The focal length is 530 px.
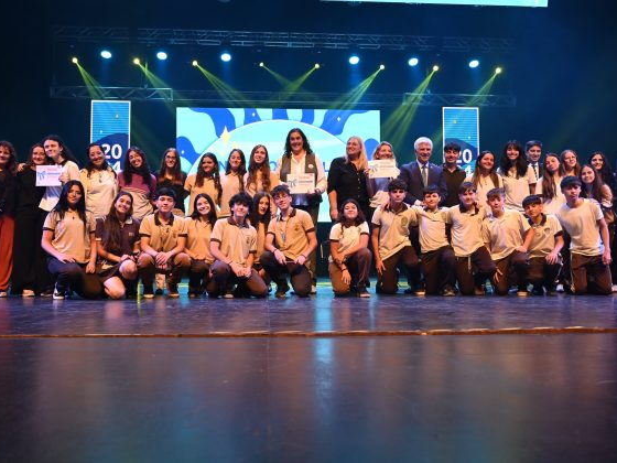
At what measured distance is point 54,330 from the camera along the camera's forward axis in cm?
259

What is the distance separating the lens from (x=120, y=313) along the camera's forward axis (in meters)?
3.29

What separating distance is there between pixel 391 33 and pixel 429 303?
6.67m

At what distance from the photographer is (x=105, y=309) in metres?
3.59

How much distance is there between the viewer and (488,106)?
9.49 m

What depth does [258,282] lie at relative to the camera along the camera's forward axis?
466 cm

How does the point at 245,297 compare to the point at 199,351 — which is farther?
the point at 245,297

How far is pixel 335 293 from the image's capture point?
4811 mm

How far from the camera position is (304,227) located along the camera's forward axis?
496 cm

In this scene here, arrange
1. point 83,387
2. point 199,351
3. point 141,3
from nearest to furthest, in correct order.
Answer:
1. point 83,387
2. point 199,351
3. point 141,3

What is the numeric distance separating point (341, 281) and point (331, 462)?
376 cm

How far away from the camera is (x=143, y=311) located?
3413 mm

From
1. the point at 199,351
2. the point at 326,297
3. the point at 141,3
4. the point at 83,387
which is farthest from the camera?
the point at 141,3

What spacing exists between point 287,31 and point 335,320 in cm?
723

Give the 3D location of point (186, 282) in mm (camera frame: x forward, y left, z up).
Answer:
(7687, 1758, -740)

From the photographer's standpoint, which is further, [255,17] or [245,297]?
[255,17]

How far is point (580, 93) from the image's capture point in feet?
30.1

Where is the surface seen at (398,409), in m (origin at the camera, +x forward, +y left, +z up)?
(1.32, -0.22, -0.44)

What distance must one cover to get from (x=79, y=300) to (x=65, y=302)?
23 centimetres

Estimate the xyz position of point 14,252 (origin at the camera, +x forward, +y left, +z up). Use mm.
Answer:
(5008, 2756, -202)

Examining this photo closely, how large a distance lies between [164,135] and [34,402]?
846 centimetres

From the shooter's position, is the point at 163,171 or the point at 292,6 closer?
the point at 163,171

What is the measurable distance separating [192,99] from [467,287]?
20.5 feet
